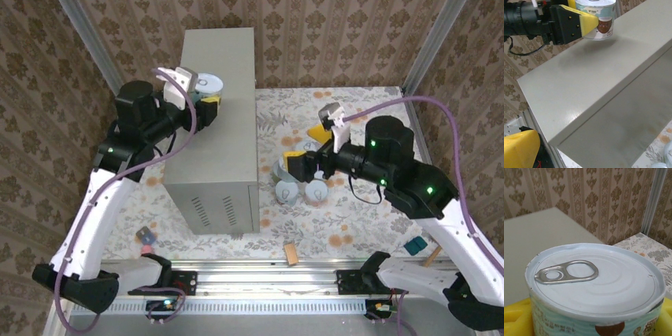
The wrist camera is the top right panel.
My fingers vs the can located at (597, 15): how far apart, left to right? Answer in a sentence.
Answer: To be in line with the can located at (597, 15), the fingertips should slide 1.3 centimeters to the left.
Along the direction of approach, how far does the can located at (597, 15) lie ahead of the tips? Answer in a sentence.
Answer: The gripper's remaining advance to be level with the can located at (597, 15) is 19.4 centimeters.
